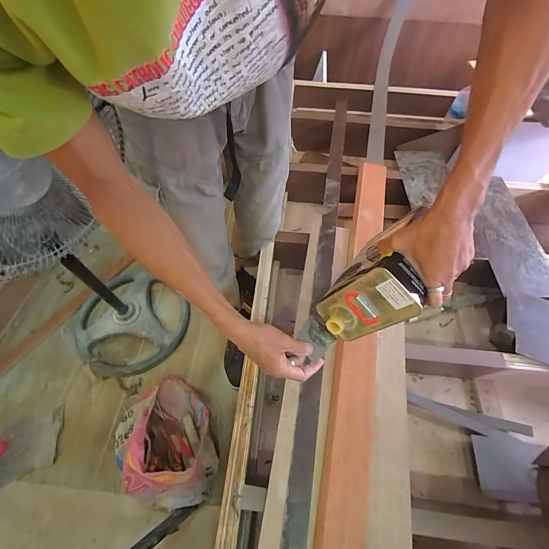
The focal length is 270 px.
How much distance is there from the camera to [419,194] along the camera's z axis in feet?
2.936

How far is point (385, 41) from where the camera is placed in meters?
1.258

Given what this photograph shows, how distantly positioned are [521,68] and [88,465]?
1.200 meters

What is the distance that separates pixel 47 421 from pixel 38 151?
38.34 inches

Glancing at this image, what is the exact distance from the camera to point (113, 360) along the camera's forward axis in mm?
942

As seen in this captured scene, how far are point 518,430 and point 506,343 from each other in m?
0.233

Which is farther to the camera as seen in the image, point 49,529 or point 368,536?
point 49,529

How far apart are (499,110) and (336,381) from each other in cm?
50.1

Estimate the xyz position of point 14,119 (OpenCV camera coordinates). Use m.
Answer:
(-0.191, -0.114, 0.200)

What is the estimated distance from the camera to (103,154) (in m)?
0.293

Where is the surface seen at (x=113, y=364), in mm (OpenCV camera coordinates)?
(-548, 308, 926)

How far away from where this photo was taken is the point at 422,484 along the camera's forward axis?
623 millimetres

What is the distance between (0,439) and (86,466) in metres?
0.272

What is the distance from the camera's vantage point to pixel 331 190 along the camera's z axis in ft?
2.845

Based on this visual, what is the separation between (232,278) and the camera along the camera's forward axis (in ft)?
2.511

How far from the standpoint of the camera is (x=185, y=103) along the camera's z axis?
0.236 meters

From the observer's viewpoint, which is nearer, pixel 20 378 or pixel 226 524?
pixel 226 524

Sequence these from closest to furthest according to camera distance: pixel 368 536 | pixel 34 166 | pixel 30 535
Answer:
1. pixel 34 166
2. pixel 368 536
3. pixel 30 535

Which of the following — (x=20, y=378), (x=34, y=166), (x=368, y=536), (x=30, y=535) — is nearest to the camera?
(x=34, y=166)

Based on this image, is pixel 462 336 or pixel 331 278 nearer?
pixel 331 278

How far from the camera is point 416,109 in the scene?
1277 mm

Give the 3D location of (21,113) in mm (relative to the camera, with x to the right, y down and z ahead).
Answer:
(-187, -119, 201)

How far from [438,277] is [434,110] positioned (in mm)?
1279
